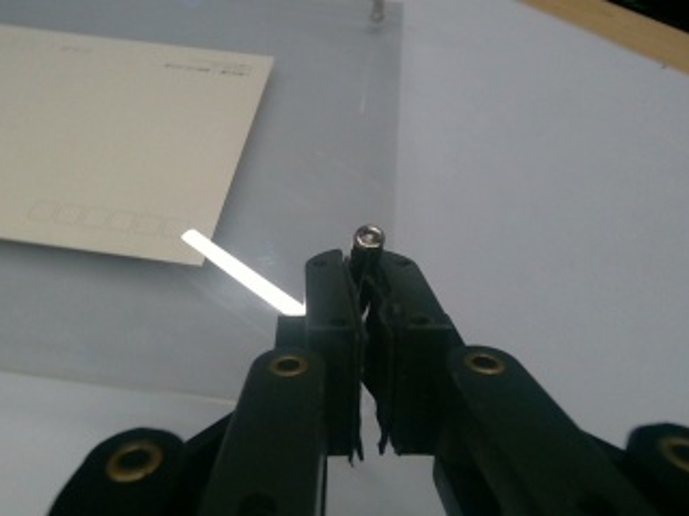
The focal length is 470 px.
Q1. Guess how far the small screw post @ (369, 237) is from the lens. Answer in m.
A1. 0.104 m

Q2. Find the distance between the spot at pixel (573, 345) and the camera. Answer in m.
A2. 0.176 m

Q3. depth of the spot at pixel (655, 112)
Answer in m.
A3. 0.267 m

